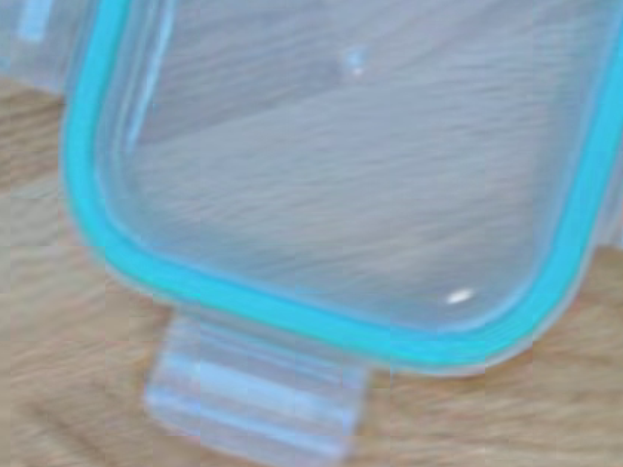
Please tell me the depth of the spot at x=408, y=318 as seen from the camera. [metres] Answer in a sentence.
The spot at x=408, y=318 sits 0.208 metres from the camera.

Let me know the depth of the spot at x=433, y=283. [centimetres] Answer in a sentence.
The spot at x=433, y=283 is at a depth of 20.9 centimetres.

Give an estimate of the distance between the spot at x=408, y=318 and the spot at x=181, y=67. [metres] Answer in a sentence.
A string stretched from the spot at x=408, y=318 to the spot at x=181, y=67 would measure 0.082 metres.

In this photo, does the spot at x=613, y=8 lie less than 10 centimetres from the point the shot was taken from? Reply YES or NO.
NO

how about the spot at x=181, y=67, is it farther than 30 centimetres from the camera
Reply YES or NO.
NO

